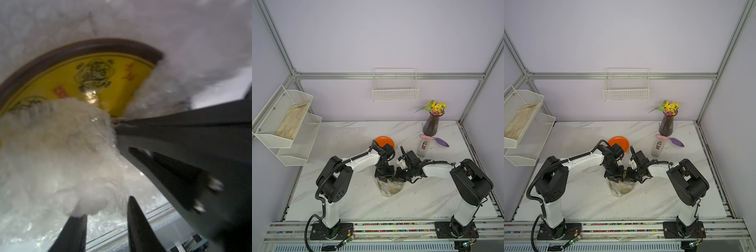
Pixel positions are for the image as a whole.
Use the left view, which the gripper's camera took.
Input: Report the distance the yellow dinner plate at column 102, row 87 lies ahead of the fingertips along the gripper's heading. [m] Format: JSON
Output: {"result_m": 0.030}
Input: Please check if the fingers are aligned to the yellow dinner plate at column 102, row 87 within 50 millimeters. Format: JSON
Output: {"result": false}
